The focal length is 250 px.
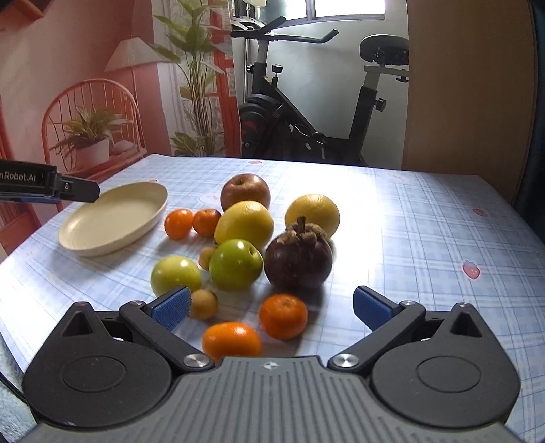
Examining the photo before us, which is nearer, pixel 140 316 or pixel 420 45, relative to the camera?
pixel 140 316

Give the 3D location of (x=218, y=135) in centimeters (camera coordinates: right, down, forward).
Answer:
(-24.5, -42.7, 116.5)

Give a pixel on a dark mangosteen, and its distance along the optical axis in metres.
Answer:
(298,257), 0.205 metres

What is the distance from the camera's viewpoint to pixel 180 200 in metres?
0.408

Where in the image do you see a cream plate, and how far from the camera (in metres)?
[112, 216], 0.370 metres

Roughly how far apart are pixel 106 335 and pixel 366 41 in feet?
3.017

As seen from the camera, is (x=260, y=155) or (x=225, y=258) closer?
(x=225, y=258)

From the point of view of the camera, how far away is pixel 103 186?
0.522 meters

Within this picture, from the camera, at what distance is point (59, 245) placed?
322 mm

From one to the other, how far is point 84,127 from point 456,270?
109.5 cm

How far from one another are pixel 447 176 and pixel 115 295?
0.613 meters

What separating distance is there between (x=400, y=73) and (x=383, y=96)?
353 mm

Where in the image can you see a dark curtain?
(538, 102)

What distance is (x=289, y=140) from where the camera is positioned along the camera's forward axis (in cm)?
119.9

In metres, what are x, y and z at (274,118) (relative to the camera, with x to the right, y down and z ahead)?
(0.022, -0.506, 1.146)

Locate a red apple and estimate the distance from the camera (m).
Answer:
(245,193), 0.301 m

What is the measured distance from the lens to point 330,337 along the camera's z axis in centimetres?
19.0

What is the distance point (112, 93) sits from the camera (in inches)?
29.30

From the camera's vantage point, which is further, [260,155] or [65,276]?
[260,155]

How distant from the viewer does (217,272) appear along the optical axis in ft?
0.732

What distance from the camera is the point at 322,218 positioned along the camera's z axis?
0.264 meters
